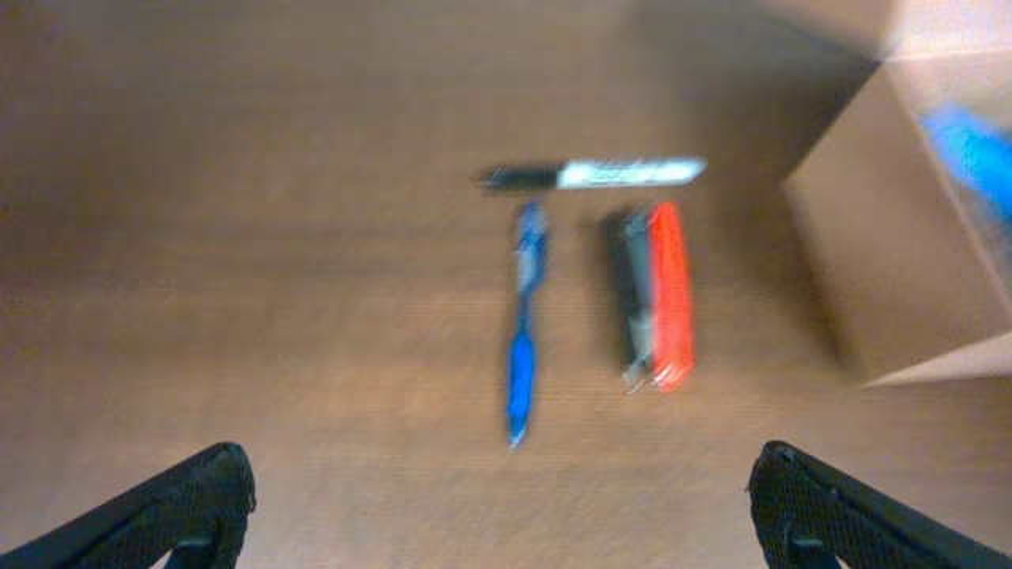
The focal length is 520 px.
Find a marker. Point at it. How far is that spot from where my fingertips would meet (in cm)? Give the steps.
Where the fingertips would meet: at (502, 467), depth: about 9.5 cm
Marker: at (581, 174), depth: about 32.3 cm
Ahead = object depth - fingertip depth = 32.3 - 9.5 = 22.8 cm
Right of the fingertips: about 4.7 cm
Down from the fingertips: about -10.4 cm
Distance = sqrt(ahead^2 + right^2 + down^2) = sqrt(22.8^2 + 4.7^2 + (-10.4)^2) = 25.5 cm
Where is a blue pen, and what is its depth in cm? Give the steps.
Pixel: (532, 245)
Edges: (521, 442), (534, 200)
Apparent size = sqrt((534 - 521)^2 + (442 - 200)^2) = 242 px
Actual size: about 14.4 cm
Distance = focal length * actual size / apparent size = 520 * 14.4 / 242 = 30.9 cm
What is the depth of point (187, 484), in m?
0.077
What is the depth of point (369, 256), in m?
0.318
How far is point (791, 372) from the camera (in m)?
0.278
